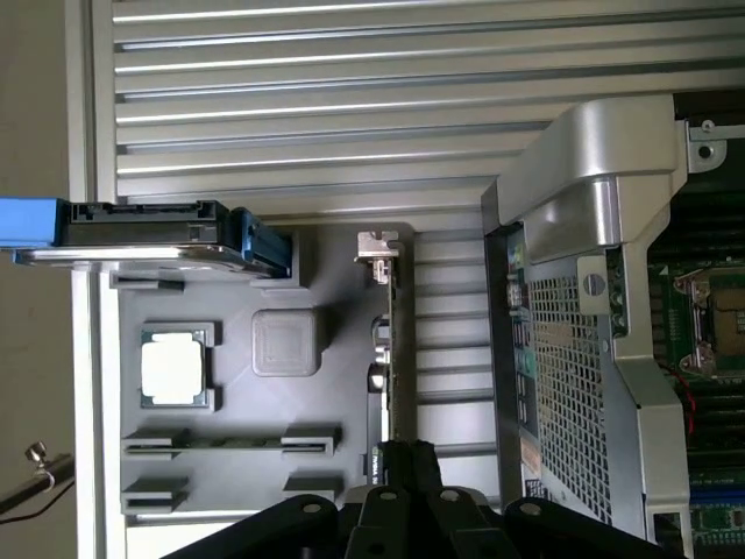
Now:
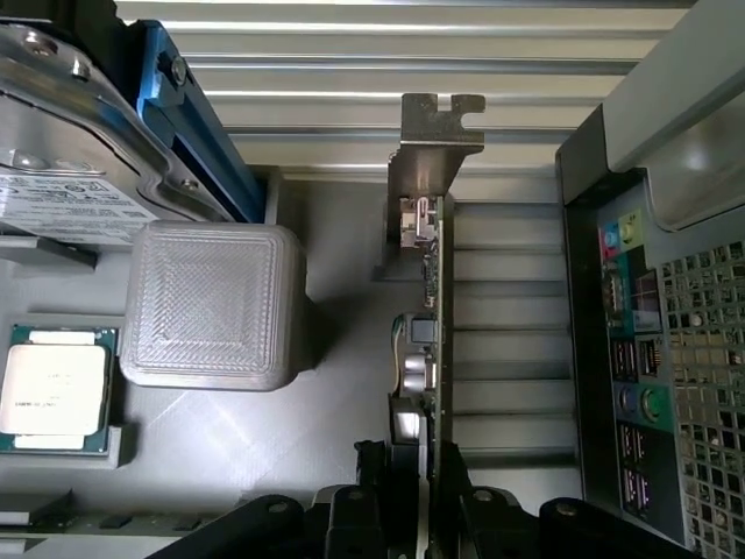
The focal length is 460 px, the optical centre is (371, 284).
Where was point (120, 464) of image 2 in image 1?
[215, 410]
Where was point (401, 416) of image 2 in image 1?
[374, 377]
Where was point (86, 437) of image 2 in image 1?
[194, 396]
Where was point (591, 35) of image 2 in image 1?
[510, 103]
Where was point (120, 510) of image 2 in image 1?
[217, 437]
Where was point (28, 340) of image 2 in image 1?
[152, 340]
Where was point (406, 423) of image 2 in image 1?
[376, 380]
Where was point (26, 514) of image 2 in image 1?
[169, 439]
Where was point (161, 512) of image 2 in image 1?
[241, 438]
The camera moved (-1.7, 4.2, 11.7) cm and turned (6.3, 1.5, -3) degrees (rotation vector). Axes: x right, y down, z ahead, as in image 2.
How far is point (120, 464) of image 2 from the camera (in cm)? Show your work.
Same point in image 1: (215, 410)
Lens distortion: small
Without the rotation = (215, 410) rotated by (-6.3, -1.5, 3) degrees = (187, 459)
Parallax in x = 187 − 120 = 67 px
Pixels from centre = 187 − 371 = -184 px
Depth = (focal length × move right − pixels from centre × move ahead) / parallax = (460 × (-1.7) − (-184) × 11.7) / 67 = (-782 − (-2152.8)) / 67 = 1370.8 / 67 = 20.5 cm
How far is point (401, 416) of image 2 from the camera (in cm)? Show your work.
Same point in image 1: (374, 377)
Lens distortion: small
Without the rotation = (374, 377) rotated by (-6.3, -1.5, 3) degrees = (355, 431)
Parallax in x = 355 − 401 = -46 px
Pixels from centre = 355 − 371 = -16 px
Depth = (focal length × move right − pixels from centre × move ahead) / parallax = (460 × (-1.7) − (-16) × 11.7) / (-46) = (-782 − (-187.2)) / (-46) = -594.8 / (-46) = 12.9 cm
